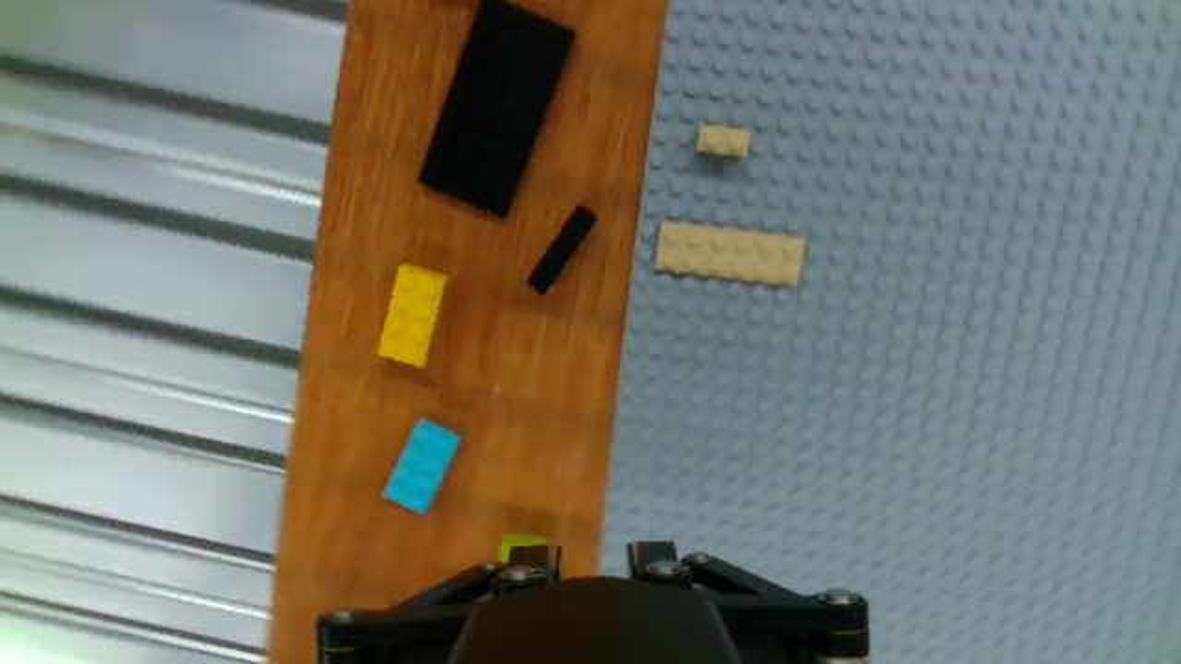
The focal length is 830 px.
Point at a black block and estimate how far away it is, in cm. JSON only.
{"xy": [519, 45], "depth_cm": 26.9}
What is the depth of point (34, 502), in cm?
31.8
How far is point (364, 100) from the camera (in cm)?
28.1
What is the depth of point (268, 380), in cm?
30.4
